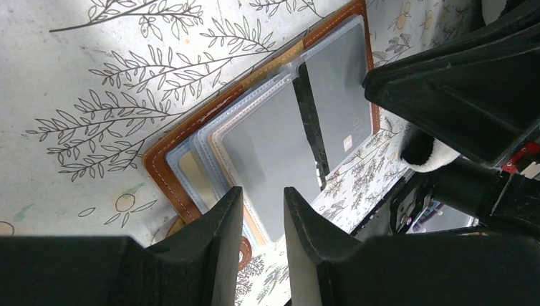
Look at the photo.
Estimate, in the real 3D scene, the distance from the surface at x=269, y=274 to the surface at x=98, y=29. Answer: 190mm
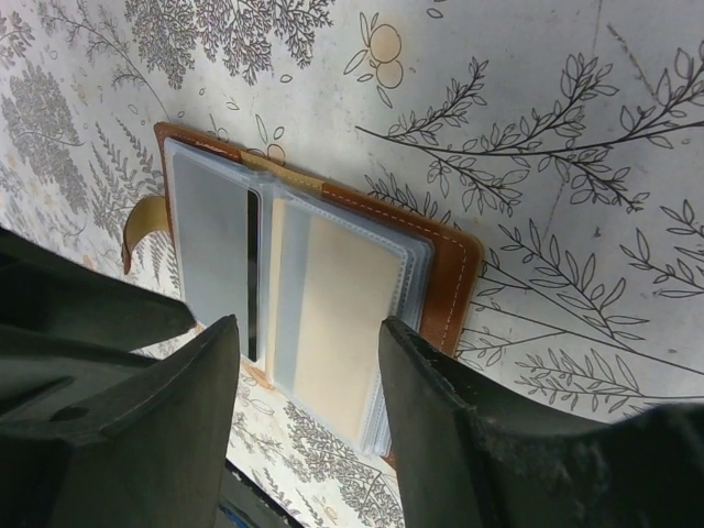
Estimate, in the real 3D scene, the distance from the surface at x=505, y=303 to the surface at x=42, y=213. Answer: 422mm
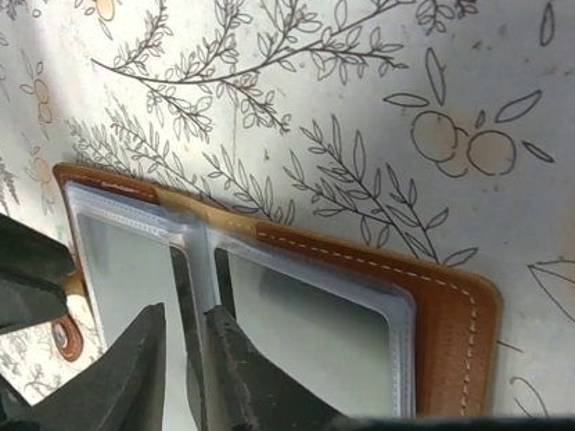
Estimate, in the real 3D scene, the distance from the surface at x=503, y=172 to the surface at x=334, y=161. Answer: 35mm
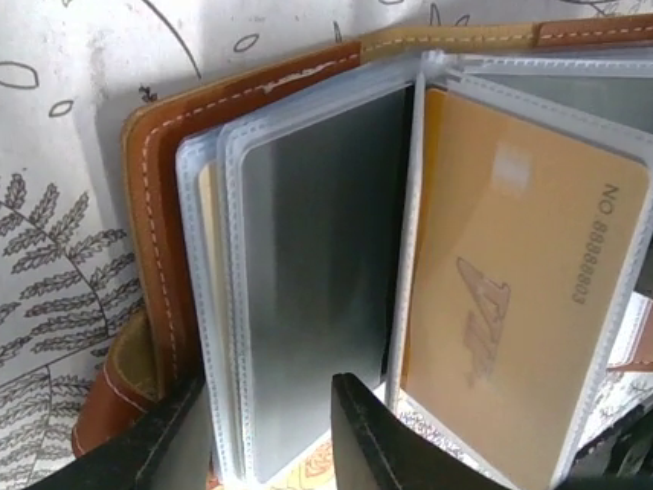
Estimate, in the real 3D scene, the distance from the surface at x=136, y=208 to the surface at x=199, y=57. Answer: 30mm
